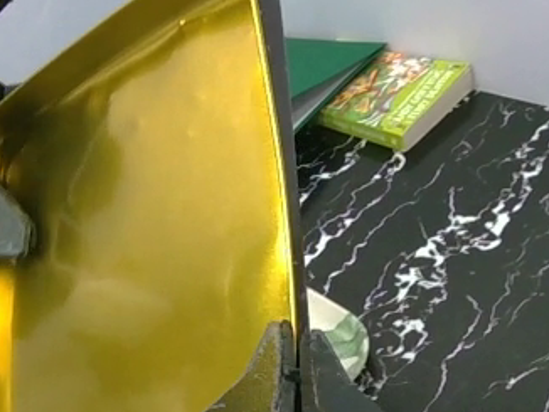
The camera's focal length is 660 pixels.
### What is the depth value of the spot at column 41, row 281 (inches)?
9.6 inches.

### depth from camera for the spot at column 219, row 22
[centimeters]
19.8 centimeters.

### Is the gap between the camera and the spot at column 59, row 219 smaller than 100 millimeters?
No.

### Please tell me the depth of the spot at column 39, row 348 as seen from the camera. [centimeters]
23.4 centimeters.

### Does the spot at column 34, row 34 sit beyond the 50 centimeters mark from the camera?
Yes.

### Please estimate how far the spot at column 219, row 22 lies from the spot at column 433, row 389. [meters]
0.359 meters.

